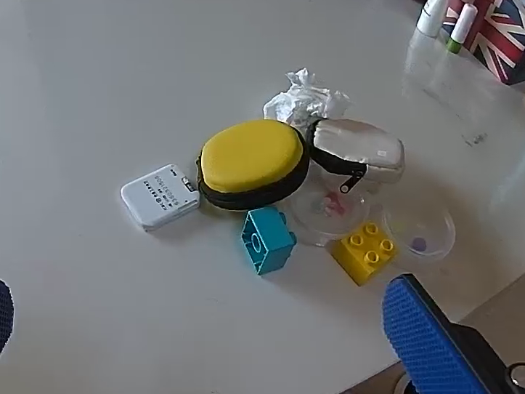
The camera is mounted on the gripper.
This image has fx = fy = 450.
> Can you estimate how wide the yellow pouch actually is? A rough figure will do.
roughly 8 cm
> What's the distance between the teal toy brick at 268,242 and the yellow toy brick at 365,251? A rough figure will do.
roughly 7 cm
